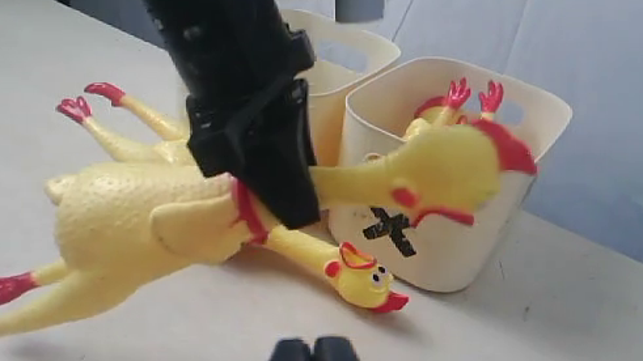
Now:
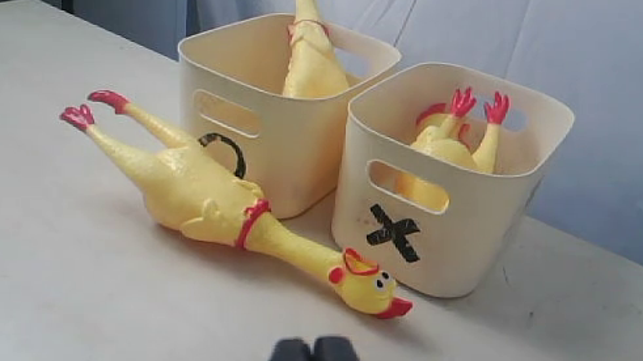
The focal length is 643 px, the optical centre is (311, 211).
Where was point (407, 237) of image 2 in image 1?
[404, 231]
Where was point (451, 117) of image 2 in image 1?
[446, 109]
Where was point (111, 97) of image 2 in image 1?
[108, 89]
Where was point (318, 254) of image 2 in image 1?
[315, 247]
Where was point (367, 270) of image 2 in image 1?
[363, 264]
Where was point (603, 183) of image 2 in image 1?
[599, 179]
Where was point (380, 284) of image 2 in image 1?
[376, 278]
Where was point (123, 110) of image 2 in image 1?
[120, 102]
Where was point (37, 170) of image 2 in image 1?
[33, 162]
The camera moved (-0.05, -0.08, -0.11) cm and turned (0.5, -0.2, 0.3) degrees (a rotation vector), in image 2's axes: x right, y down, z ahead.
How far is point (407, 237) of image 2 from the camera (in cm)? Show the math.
In image 1: (404, 231)
Lens distortion: small
Corrected for the turn = (404, 231) rotated by (-0.5, 0.2, -0.3) degrees = (406, 236)
Disparity in x = 406 − 407 = -1 px, too small to triangulate
Estimated depth ≈ 57.6 cm
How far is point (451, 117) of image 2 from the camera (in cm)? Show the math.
In image 1: (446, 109)
Lens distortion: small
Corrected for the turn = (446, 109) rotated by (-0.5, 0.2, -0.3) degrees = (448, 114)
Disparity in x = 448 − 451 = -3 px, too small to triangulate
Estimated depth ≈ 72.2 cm
